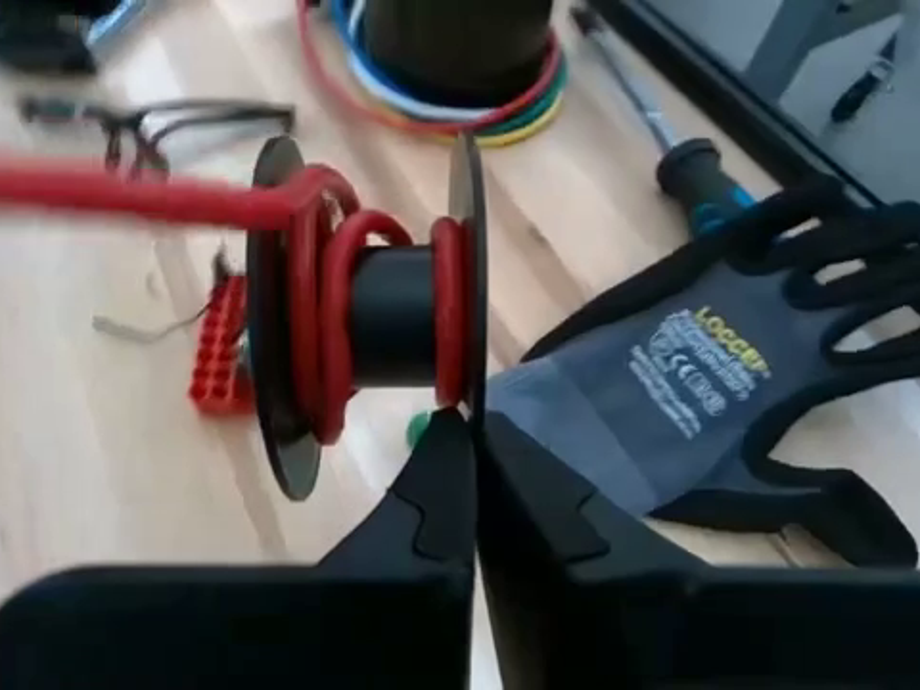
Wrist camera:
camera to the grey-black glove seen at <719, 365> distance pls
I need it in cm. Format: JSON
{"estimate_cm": 24}

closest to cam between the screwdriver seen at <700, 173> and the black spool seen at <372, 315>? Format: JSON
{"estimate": "black spool"}

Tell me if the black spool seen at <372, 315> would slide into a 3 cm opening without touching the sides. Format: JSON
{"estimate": true}

